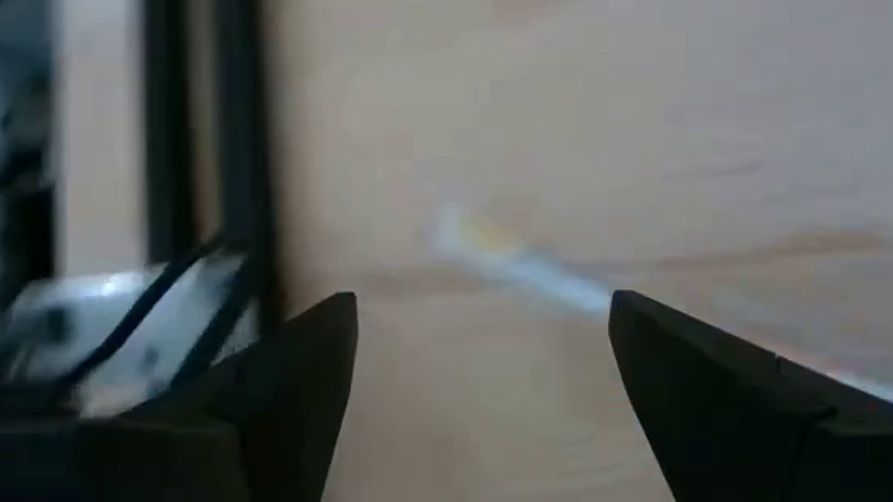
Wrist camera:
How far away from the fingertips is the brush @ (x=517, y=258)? Approx. 9.2 cm.
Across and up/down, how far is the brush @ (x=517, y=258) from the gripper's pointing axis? Right by 2.2 cm / down by 2.7 cm.
